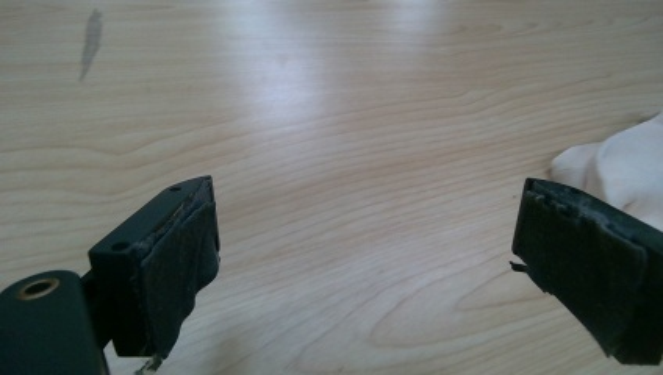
- Checking: how far is the spot at <78, 58> from my camera right now?
- 205 mm
- How far away does the spot at <396, 239> sit from the point where this was shot?
- 153 mm
- What is the depth separation between the spot at <197, 271> and the spot at <255, 171>, the farther of the two?
- 84 mm
- In terms of distance from the camera, does the spot at <632, 194> exceed the spot at <438, 277>? Yes or no?
- yes
- How far does the camera sit from the spot at <333, 85>?
- 224 mm
- What is the Euclidean distance between the spot at <255, 171> and the spot at <438, 277>?
- 98 mm
